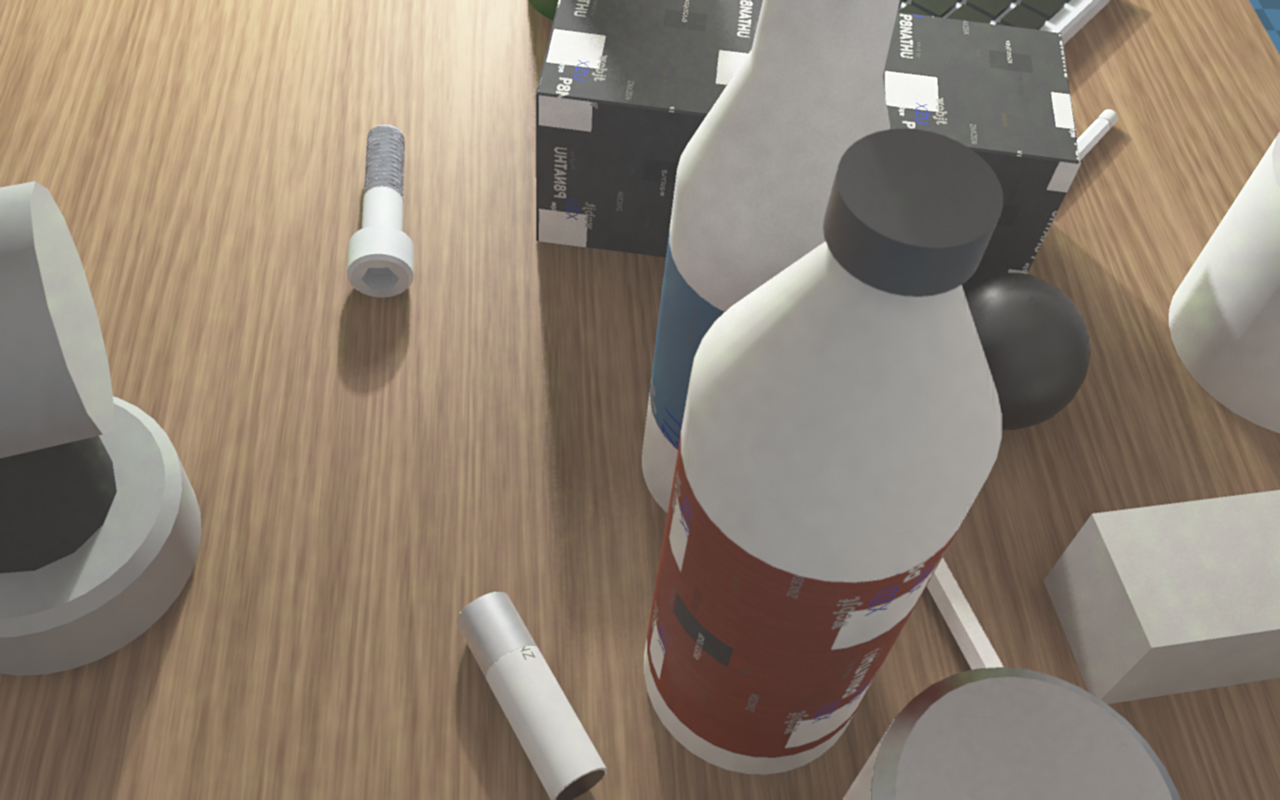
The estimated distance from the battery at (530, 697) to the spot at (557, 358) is fourteen centimetres.
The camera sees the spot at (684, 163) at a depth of thirty-two centimetres.
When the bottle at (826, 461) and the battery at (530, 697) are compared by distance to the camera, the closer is the bottle.
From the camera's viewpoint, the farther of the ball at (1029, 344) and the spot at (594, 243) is the spot at (594, 243).
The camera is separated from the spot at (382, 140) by forty-nine centimetres.
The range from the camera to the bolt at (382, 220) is forty-seven centimetres.
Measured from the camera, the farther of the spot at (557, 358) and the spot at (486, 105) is the spot at (486, 105).
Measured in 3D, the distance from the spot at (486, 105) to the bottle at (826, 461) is thirty-four centimetres.
